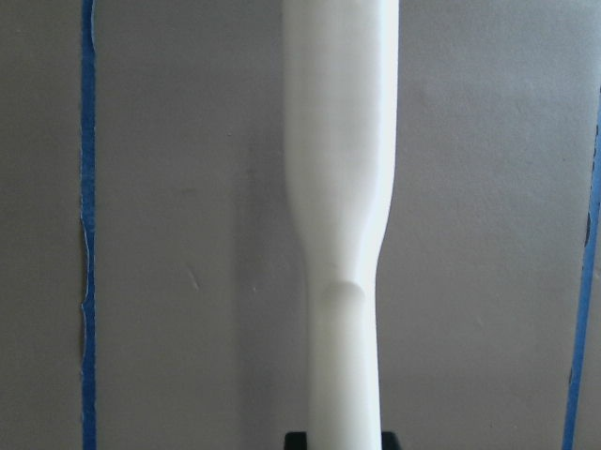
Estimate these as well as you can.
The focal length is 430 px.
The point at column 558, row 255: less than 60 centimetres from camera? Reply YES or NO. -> YES.
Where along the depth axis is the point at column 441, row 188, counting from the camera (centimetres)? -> ~34.8 centimetres.
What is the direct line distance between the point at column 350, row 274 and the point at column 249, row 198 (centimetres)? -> ~20.2 centimetres.
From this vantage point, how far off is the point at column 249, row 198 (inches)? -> ~13.0 inches.
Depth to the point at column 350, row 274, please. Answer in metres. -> ~0.140 metres.
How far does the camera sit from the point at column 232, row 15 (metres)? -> ~0.315 metres.
